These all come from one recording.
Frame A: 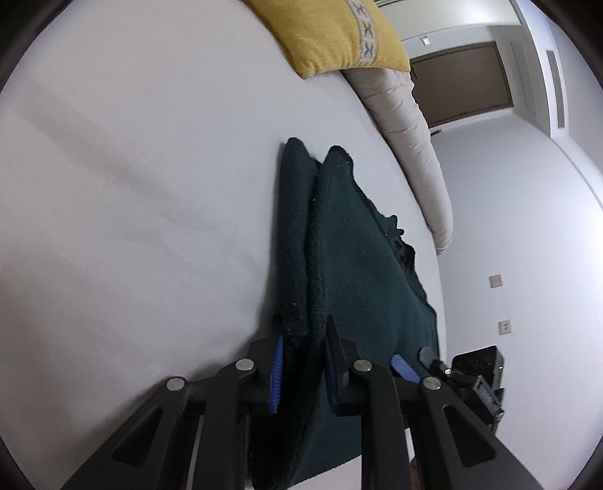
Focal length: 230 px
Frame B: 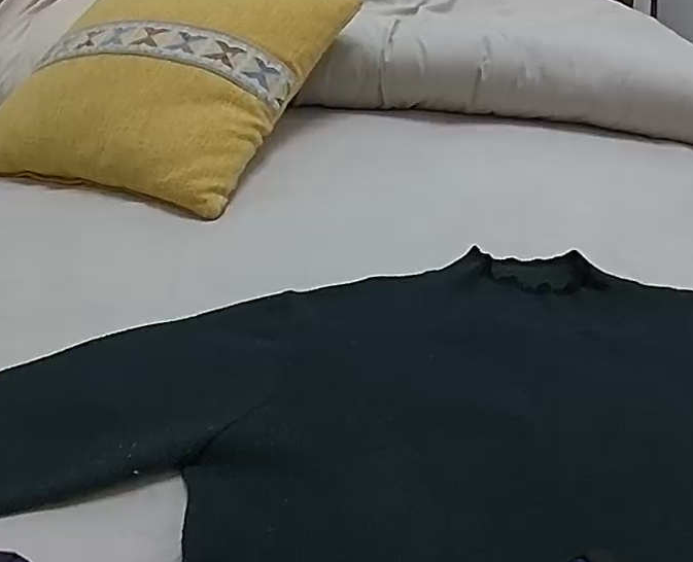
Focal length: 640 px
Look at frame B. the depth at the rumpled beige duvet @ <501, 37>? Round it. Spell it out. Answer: eighty-two centimetres
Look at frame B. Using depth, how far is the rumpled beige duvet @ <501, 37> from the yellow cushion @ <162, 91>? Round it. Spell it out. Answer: forty-seven centimetres
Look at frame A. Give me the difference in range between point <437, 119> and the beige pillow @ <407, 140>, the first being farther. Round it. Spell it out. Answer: one hundred forty-one centimetres
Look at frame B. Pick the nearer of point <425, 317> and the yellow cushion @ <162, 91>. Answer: point <425, 317>
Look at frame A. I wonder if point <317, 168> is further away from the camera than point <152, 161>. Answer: yep
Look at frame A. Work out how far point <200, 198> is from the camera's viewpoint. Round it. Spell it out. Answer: ten centimetres
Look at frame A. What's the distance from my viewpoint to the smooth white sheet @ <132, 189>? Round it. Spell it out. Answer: seven centimetres
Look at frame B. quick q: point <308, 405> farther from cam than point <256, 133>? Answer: nope
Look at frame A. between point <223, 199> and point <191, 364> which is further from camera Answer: point <223, 199>
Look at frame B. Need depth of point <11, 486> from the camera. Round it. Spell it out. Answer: thirty centimetres
